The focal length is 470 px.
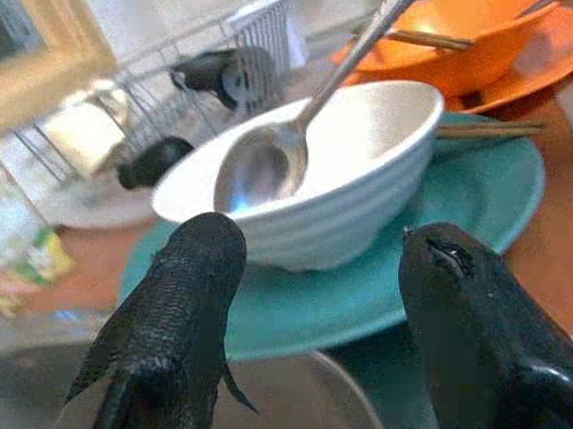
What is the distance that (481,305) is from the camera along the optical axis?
2.70 inches

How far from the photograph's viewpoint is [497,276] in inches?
2.89

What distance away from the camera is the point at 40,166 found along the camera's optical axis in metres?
0.55

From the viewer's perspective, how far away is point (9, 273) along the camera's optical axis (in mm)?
383

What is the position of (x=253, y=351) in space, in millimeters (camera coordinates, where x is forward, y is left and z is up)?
(175, 12, -51)

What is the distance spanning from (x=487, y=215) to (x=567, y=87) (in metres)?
0.19

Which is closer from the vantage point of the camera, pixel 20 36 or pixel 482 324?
pixel 482 324

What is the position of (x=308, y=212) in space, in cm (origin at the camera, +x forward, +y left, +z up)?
(18.6, -0.9, 0.1)

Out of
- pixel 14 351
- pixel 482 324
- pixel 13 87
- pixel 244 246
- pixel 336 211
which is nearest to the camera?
pixel 482 324

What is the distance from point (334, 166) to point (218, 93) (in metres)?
0.27

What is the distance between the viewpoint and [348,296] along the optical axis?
223 mm

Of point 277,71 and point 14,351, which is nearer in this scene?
point 14,351

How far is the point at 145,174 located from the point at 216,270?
35.9cm

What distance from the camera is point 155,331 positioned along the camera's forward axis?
0.206 ft

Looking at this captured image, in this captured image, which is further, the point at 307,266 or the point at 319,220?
the point at 307,266

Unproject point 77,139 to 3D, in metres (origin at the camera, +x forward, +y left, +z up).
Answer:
(0.489, 0.224, 0.080)

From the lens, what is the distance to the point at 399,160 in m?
0.19

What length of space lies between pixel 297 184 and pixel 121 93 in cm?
34.0

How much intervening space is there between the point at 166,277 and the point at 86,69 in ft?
2.28

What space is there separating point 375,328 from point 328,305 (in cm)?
5.7

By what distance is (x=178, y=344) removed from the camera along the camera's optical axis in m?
0.06

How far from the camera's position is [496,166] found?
0.24m

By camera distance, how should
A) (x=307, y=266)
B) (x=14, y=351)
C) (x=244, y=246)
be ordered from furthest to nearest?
1. (x=14, y=351)
2. (x=307, y=266)
3. (x=244, y=246)
